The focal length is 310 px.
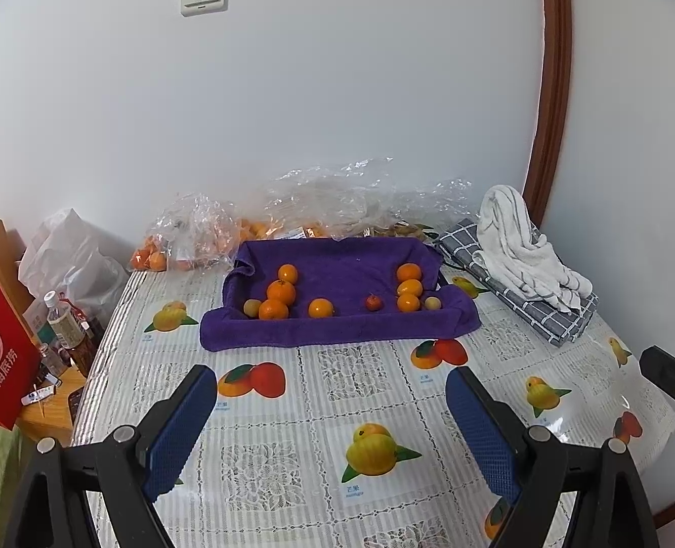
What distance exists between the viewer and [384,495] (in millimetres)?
241

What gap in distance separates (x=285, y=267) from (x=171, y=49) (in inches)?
18.97

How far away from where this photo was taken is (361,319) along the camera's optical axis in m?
0.40

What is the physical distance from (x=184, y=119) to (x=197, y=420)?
0.60 metres

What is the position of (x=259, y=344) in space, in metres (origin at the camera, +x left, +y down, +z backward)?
(0.102, 0.092, -0.391)

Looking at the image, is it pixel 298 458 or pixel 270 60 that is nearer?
pixel 298 458

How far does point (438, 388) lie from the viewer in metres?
0.35

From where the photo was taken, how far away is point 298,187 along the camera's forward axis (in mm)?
596

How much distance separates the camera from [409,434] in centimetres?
30.0

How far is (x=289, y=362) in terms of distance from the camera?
0.38 m

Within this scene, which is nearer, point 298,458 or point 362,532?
point 362,532

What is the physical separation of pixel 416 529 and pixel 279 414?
0.19 m

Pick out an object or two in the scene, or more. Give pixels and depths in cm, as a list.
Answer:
- purple towel [336,328]: 39.6 cm
- small red fruit [373,302]: 45.0 cm
- lone mandarin [321,307]: 42.1 cm
- counter [285,478]: 25.2 cm

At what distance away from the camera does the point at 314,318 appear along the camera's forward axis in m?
0.39

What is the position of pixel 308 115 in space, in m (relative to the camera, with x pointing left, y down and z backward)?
(0.054, -0.310, -0.549)

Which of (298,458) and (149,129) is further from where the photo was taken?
(149,129)

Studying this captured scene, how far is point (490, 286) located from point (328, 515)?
1.475ft

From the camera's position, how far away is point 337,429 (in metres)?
0.30
